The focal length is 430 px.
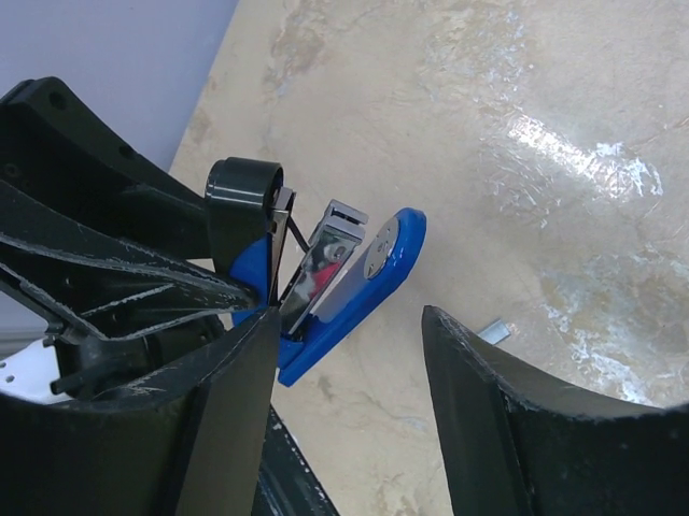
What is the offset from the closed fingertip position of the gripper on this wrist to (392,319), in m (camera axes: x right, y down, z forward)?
(0.033, 0.026, 0.191)

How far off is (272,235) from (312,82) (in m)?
0.30

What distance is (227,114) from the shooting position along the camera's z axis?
1.668 feet

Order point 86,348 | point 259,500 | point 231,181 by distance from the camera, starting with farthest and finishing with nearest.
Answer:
point 259,500
point 86,348
point 231,181

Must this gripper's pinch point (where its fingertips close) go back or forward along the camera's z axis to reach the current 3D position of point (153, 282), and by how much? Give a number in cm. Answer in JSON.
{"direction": "forward", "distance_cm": 3.9}

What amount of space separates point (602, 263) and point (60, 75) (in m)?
0.58

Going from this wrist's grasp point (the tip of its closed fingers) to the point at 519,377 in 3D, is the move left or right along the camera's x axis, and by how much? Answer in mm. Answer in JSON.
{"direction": "right", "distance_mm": 34}

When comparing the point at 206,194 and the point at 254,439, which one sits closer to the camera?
the point at 254,439

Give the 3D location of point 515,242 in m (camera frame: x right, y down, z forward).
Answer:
(0.108, -0.015, 0.281)

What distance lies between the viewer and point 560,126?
26.7 centimetres

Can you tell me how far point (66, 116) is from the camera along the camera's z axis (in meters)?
0.18

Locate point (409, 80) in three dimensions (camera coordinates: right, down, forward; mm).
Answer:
(46, -150, 343)

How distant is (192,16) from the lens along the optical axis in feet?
1.70

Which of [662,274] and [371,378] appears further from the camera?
[371,378]

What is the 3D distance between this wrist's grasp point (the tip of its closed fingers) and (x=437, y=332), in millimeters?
39

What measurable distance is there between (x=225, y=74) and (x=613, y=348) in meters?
0.50

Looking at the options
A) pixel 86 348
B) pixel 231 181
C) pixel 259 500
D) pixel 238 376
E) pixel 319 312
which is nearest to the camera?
pixel 238 376

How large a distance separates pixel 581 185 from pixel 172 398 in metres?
0.26

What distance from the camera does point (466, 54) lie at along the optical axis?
1.022ft

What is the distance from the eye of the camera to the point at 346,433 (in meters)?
0.36

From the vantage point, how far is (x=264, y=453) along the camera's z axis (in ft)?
1.39

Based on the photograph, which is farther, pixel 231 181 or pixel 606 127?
pixel 606 127

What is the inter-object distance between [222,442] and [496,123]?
278 mm

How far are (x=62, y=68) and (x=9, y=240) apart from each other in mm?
446

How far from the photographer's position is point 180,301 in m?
0.20

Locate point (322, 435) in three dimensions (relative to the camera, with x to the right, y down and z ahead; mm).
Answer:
(-28, 155, 382)

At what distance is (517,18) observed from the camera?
11.34 inches
